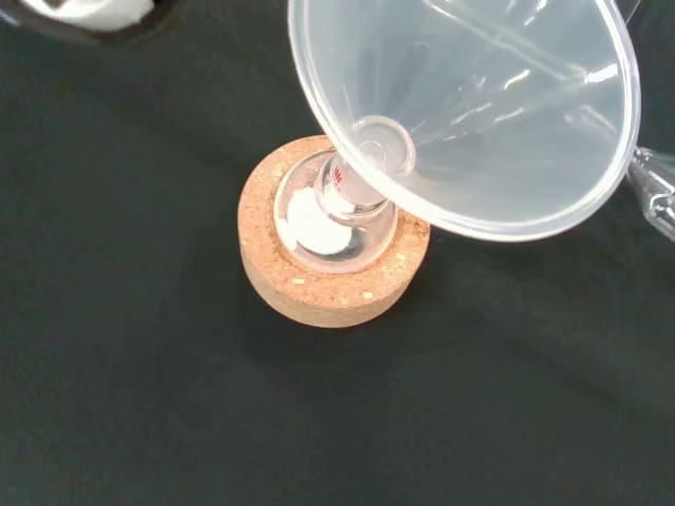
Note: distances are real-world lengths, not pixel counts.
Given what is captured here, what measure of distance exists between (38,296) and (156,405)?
0.218ft

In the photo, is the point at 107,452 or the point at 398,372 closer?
the point at 107,452

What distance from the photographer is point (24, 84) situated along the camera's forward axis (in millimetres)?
299

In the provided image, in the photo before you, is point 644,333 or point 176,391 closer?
point 176,391

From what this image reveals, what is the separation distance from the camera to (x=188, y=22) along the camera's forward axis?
0.323 m

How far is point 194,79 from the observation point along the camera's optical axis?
311 millimetres

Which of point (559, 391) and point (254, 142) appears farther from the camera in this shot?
point (254, 142)

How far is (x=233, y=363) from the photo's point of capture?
10.31 inches

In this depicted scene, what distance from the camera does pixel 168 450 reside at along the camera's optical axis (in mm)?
247

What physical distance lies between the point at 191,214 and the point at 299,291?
7.0 centimetres

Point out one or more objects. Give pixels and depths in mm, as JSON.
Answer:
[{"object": "round-bottom flask", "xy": [335, 216], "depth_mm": 239}]

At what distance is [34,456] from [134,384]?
1.68 inches

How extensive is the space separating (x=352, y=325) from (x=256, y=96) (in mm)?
122

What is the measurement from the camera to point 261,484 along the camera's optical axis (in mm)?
246

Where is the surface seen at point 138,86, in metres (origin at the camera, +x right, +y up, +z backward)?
(-0.095, 0.079, -0.306)

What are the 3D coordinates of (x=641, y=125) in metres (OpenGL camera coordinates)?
(0.154, 0.066, -0.333)

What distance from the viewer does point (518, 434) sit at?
0.264 meters

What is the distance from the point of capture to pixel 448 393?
0.267 m
